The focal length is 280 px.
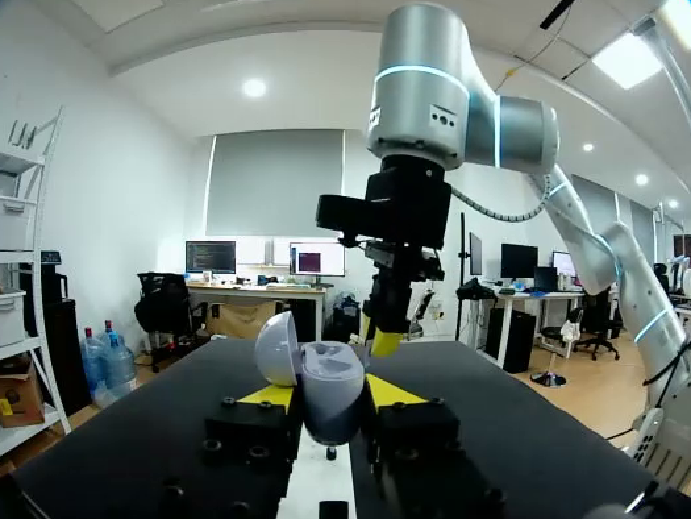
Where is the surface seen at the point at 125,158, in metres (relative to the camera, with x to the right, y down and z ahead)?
(-1.916, -0.927, 1.757)

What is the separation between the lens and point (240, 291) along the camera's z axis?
88.13 inches

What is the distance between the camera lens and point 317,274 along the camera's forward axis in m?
2.781

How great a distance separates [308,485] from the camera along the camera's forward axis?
190 mm

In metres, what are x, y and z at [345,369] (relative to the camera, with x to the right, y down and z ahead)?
(0.000, 0.045, 0.107)

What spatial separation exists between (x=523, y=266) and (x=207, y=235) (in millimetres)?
3511

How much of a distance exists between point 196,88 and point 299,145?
138.2 cm

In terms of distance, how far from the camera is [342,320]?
100.44 inches

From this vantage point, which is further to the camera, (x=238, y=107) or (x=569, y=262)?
(x=569, y=262)

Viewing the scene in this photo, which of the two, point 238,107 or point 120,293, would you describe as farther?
point 238,107

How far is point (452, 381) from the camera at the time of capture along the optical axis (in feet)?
1.471

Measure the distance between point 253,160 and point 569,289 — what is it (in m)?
3.904

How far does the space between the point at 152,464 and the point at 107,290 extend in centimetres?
228.7

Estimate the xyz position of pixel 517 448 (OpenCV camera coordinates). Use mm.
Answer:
(210, 219, 223)

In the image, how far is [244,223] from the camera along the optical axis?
9.627ft

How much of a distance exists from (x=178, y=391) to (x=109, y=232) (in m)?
2.184

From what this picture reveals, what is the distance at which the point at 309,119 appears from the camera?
272.6cm

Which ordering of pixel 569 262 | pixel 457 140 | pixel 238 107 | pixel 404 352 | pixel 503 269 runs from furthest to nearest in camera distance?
pixel 569 262 → pixel 503 269 → pixel 238 107 → pixel 404 352 → pixel 457 140

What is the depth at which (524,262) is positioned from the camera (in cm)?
250.4

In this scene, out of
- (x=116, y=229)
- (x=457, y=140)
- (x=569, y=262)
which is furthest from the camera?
(x=569, y=262)

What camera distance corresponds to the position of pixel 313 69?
5.953 ft

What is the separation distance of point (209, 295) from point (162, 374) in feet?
7.297

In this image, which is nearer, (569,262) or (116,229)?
(116,229)
